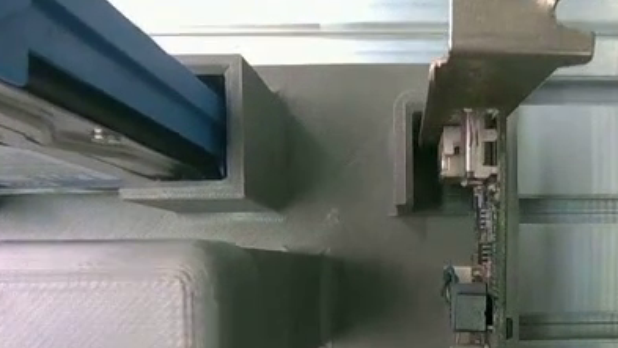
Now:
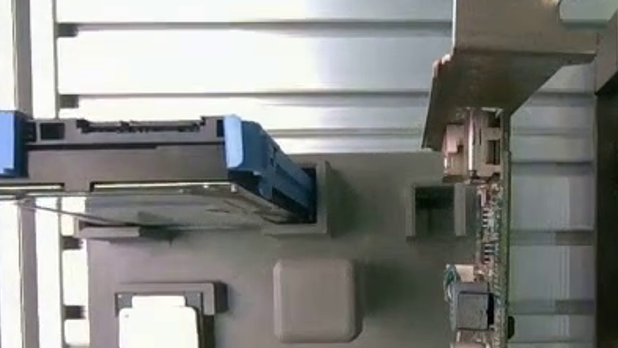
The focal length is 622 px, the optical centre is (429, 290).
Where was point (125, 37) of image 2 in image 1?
out of view
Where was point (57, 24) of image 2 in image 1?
out of view
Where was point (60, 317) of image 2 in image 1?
out of view
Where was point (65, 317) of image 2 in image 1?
out of view
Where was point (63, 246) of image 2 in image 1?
out of view
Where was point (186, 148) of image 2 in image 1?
out of view
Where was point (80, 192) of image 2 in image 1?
out of view
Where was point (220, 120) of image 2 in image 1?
out of view
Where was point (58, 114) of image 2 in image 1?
out of view
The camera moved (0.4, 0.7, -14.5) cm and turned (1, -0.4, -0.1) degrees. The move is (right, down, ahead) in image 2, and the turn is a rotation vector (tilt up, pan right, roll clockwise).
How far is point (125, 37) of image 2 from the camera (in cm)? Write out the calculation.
Same point in image 1: out of view, so can't triangulate
Depth by eye ~ 35.1 cm
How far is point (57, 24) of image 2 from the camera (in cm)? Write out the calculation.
Same point in image 1: out of view, so can't triangulate
Depth by eye ~ 35.2 cm
